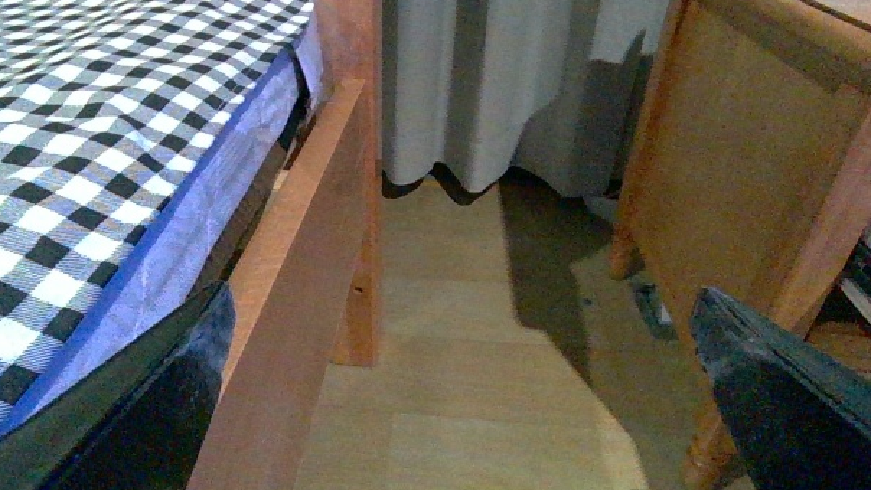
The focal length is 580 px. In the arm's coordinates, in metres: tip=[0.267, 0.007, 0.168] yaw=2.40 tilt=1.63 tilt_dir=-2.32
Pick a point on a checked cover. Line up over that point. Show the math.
Checked cover: pixel (80, 150)
Going straight down, the gripper lands: below the picture
Offset right in the picture ≈ -0.136 m
Offset up in the picture ≈ 0.125 m
Picture right, in the arm's axes = (cos(yaw), sin(yaw)) = (cos(2.40), sin(2.40)) = (-0.737, 0.675)
Picture up, in the arm's axes = (-sin(yaw), cos(yaw)) = (-0.675, -0.737)
Move = offset right × picture right + offset up × picture up = -0.136 × (-0.737, 0.675) + 0.125 × (-0.675, -0.737) = (0.016, -0.184) m
New position = tip + move = (0.267, 0.007) + (0.016, -0.184) = (0.283, -0.177) m
Distance to move = √(0.016² + (-0.184)²) = 0.185 m
Lined up before the move (within 0.02 m)? 0.185 ≥ 0.02, so no
